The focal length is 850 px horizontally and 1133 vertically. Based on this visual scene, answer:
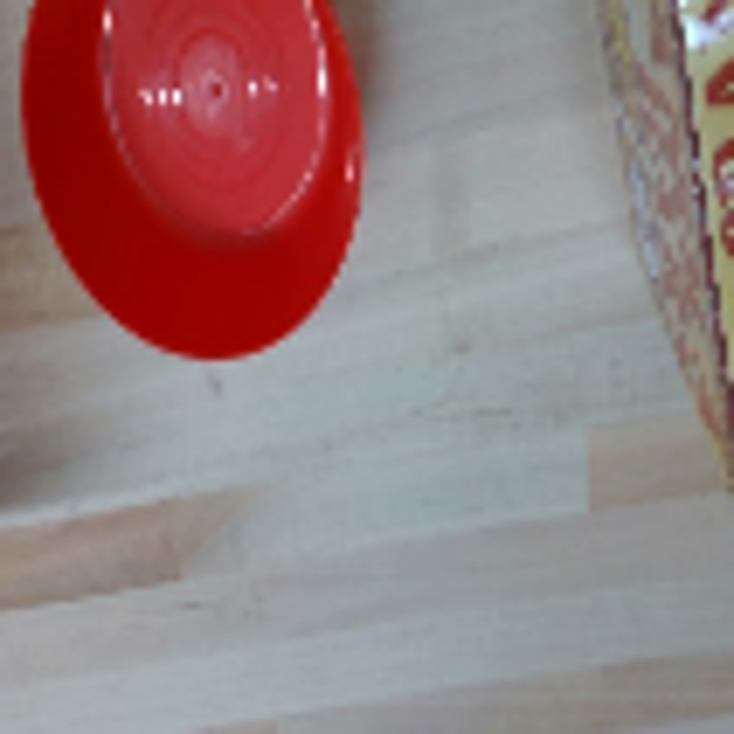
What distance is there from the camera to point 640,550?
41.9 centimetres

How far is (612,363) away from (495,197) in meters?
0.08

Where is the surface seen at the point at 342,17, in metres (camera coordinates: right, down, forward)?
(-0.009, -0.101, 0.330)

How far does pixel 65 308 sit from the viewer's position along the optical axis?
14.92 inches

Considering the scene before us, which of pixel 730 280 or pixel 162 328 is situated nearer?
pixel 730 280

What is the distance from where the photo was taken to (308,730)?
1.540ft

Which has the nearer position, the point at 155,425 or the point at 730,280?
the point at 730,280

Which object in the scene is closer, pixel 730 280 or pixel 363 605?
pixel 730 280

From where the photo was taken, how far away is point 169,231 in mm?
353

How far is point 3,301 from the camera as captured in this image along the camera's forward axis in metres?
0.38

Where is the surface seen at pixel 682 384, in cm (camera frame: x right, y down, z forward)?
(14.2, 0.6, 38.4)

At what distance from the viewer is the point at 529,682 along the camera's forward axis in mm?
452

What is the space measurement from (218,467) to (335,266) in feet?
0.40

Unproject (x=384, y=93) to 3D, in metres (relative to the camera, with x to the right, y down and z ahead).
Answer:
(0.007, -0.082, 0.339)

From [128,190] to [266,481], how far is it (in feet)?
0.40

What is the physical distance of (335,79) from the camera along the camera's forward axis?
330mm

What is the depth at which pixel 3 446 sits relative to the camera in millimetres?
406

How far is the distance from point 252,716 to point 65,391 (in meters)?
0.17

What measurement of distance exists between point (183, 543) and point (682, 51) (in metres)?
0.30

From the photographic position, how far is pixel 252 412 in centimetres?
39.5

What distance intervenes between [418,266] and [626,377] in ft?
0.34
